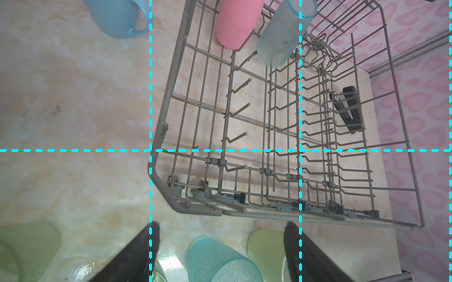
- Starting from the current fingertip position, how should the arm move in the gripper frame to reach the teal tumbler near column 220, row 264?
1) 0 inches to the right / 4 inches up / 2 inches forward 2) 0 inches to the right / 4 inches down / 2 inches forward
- 2
